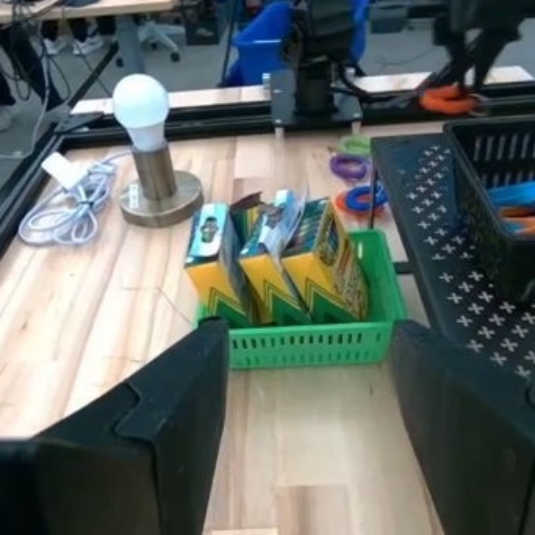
[request] how far till the fingertips are even with the green bin at pixel [302, 340]
[centimetres] Tell me briefly.
[reply] 23.8cm along the approach axis.
